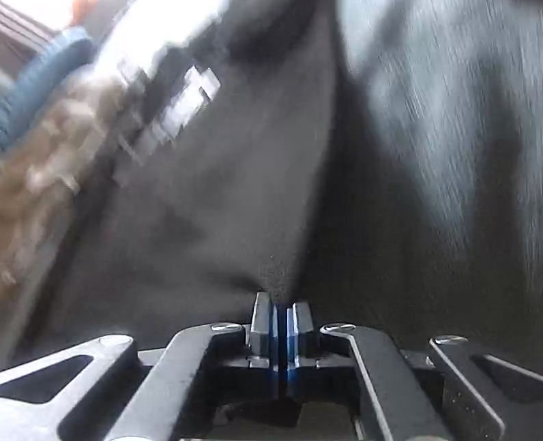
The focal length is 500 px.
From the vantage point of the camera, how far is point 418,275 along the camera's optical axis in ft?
0.632

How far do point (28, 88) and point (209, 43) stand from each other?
3.993 ft

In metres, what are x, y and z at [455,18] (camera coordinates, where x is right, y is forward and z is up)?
(0.091, 0.228, 0.099)

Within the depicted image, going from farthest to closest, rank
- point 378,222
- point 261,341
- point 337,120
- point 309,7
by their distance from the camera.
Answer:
point 309,7 > point 337,120 > point 378,222 > point 261,341

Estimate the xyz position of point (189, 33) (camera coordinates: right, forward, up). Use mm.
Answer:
(-117, 680, 263)

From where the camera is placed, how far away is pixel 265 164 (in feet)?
0.972

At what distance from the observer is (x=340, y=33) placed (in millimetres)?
306

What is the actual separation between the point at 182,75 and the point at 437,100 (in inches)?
15.12

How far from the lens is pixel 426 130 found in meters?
0.211

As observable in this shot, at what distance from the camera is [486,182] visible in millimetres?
178

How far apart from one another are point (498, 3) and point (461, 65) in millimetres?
39

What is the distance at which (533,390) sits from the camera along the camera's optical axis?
0.072m

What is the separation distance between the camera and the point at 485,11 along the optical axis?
21.3 centimetres

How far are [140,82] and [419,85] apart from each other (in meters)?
0.567

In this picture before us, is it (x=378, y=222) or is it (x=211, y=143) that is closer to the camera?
(x=378, y=222)

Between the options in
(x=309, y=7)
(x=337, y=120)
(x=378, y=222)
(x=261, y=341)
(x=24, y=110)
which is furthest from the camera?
(x=24, y=110)

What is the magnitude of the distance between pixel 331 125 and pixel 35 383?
220 millimetres

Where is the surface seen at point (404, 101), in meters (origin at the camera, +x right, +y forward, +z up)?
(0.062, 0.229, 0.055)

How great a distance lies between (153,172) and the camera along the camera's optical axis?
445mm

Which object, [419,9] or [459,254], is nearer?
[459,254]

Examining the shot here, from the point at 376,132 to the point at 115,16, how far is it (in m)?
2.387

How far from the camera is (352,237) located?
0.223 metres
